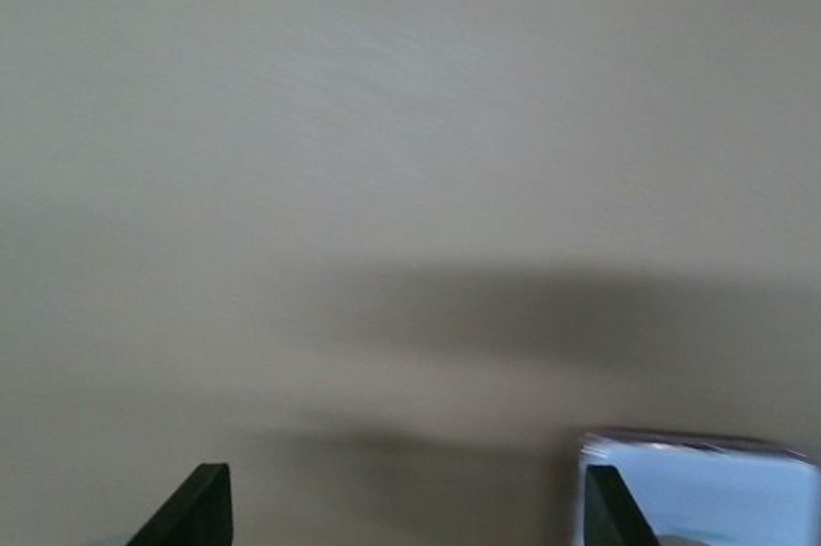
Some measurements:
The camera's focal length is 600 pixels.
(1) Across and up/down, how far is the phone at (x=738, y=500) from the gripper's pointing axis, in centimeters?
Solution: 10.9 centimeters right and 2.4 centimeters down
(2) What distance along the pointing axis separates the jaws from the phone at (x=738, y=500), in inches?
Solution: around 1.3 inches
